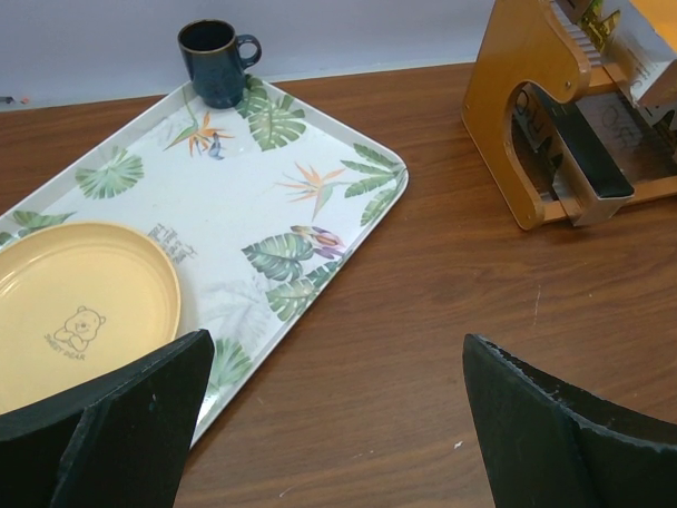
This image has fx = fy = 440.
From the camera's view, the box at 654,41 is located, with respect to the hand, on the right.
The yellow plate at 89,290, as compared with the box at 654,41, is found further to the left in the image.
The answer for where the box at 654,41 is vertically in the image relative to the yellow plate at 89,290 is up.
